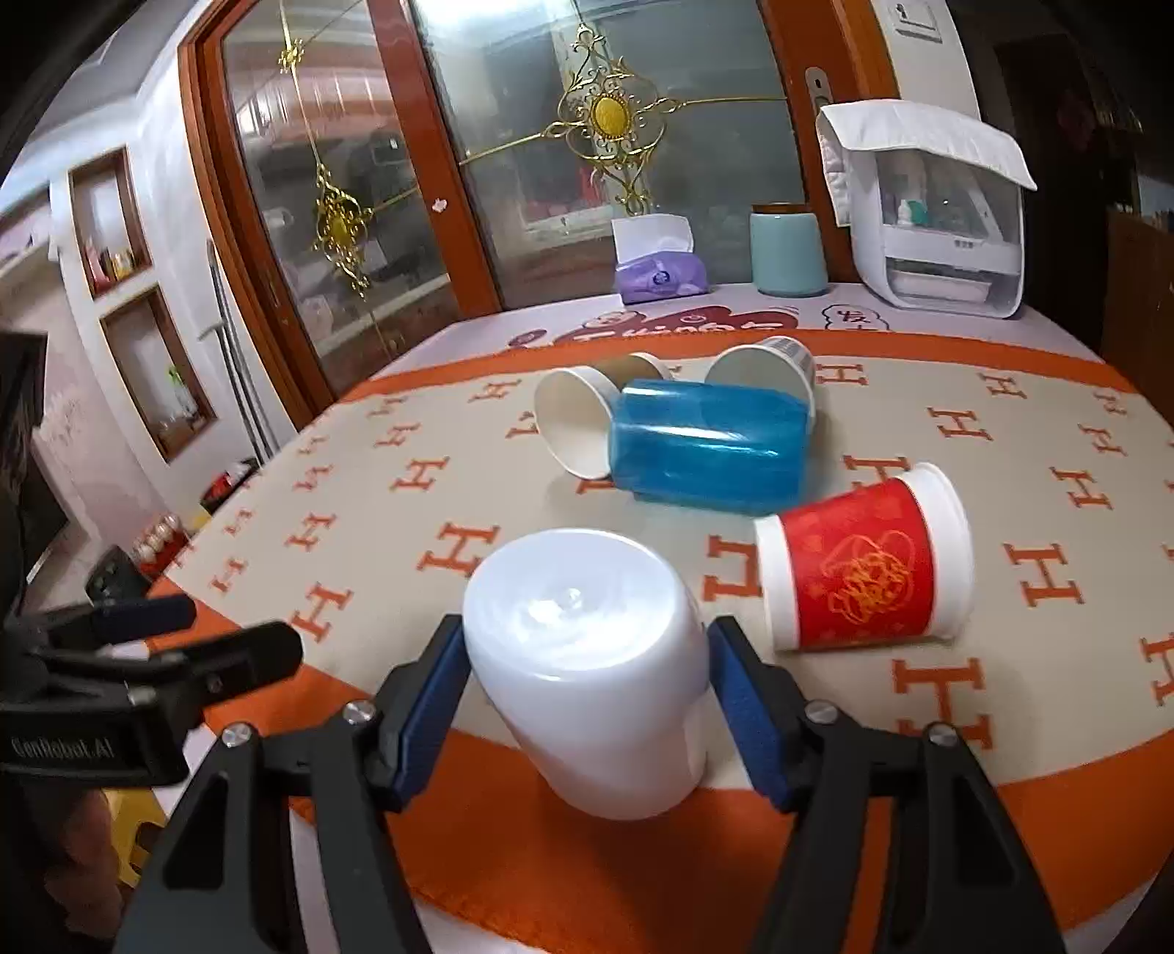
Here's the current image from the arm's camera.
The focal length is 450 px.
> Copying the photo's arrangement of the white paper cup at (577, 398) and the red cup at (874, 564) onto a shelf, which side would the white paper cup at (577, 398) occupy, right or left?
Left.
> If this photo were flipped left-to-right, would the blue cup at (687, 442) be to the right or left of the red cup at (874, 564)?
Right.
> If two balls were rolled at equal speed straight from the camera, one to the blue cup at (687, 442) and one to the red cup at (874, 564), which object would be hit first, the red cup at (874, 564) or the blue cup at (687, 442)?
The red cup.
